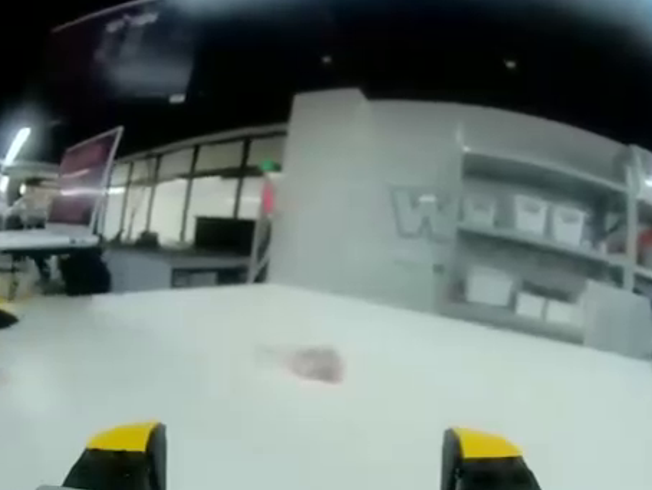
Prompt: Tell me if pixel 299,137 is beyond 14 feet from the camera.
Response: no

Prompt: how about the bag at 315,361, is it farther than 2 feet from the camera
Response: no

Prompt: State how much farther from the camera pixel 343,273 is than pixel 121,388. Use a full sentence.
Response: The difference in camera distance, pixel 343,273 minus pixel 121,388, is 8.8 feet.

Prompt: Check whether the distance from the camera to pixel 312,293 is below 1.6 feet.
Response: no

